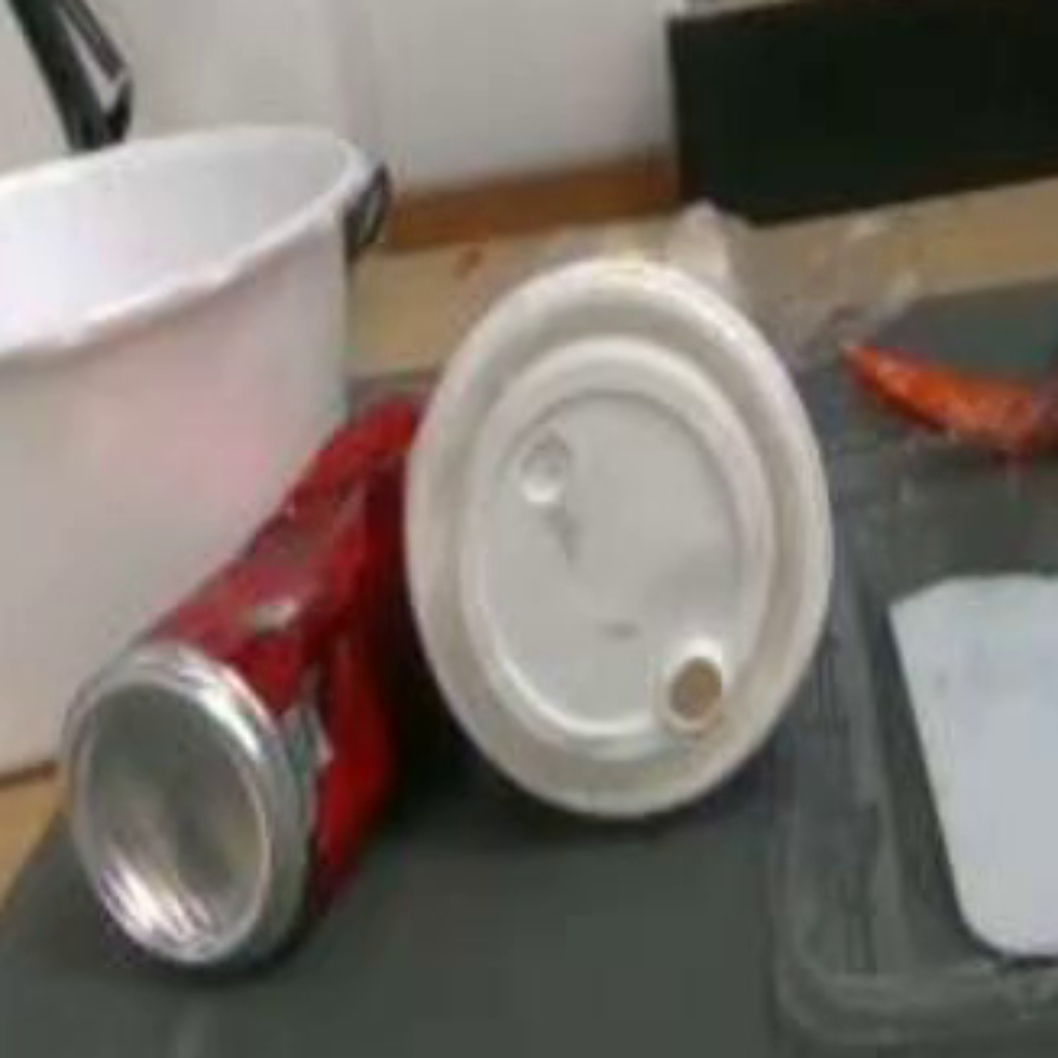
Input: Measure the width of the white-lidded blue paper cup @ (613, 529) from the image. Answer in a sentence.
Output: That'd be about 8.9 centimeters.
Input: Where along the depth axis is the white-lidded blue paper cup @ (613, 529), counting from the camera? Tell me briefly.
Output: Approximately 33.0 centimeters.
